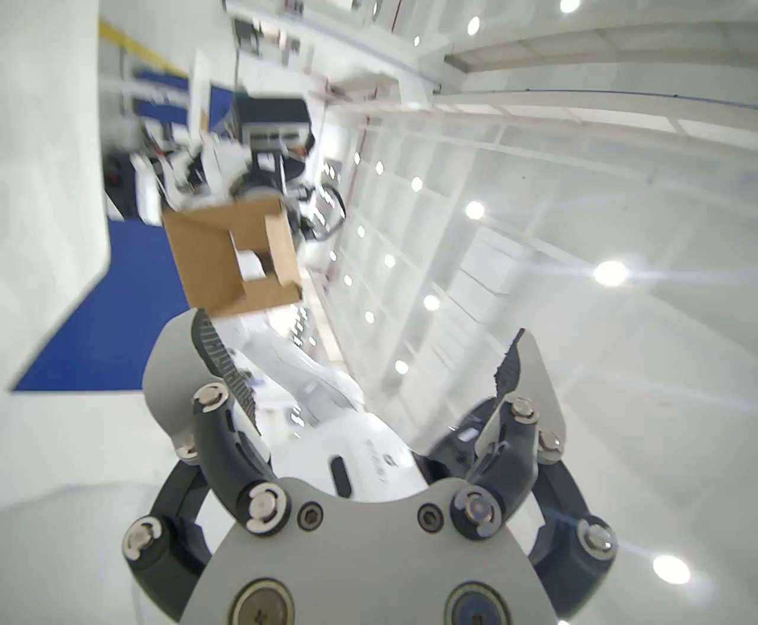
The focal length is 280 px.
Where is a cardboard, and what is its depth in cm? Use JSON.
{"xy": [204, 237], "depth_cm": 19.7}
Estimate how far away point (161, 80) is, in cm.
216.4
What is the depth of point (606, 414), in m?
3.993
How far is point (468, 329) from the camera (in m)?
5.755
